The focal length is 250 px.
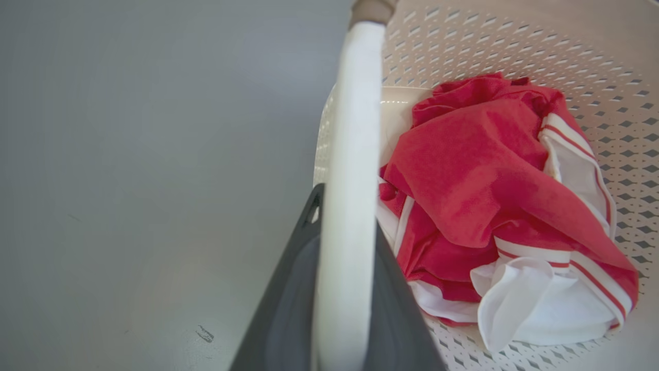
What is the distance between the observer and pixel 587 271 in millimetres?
148

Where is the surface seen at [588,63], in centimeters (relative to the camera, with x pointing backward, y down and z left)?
(-16.2, -7.8, -18.0)

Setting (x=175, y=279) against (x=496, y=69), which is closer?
(x=496, y=69)

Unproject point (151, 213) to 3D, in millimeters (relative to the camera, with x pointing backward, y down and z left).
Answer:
(-284, 41, 203)

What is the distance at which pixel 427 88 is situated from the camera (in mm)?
184

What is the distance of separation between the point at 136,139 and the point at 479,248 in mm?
358

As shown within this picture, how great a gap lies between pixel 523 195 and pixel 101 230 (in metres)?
0.388

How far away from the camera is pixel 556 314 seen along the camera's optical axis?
0.491 feet

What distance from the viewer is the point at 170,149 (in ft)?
0.970

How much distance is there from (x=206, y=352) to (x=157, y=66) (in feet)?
1.086

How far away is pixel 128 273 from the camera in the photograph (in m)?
0.270

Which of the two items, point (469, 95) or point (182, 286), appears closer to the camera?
point (469, 95)

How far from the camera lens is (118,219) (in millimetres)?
273

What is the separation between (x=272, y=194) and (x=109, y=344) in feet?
0.785

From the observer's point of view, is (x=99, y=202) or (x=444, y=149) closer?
(x=444, y=149)

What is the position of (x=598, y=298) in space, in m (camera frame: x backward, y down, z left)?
(-0.149, 0.078, -0.173)

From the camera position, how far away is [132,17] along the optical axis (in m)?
0.296

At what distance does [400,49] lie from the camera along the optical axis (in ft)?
0.503

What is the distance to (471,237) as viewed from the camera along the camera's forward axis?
0.152 meters

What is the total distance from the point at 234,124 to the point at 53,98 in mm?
198

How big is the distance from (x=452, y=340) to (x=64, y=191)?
39.6 centimetres
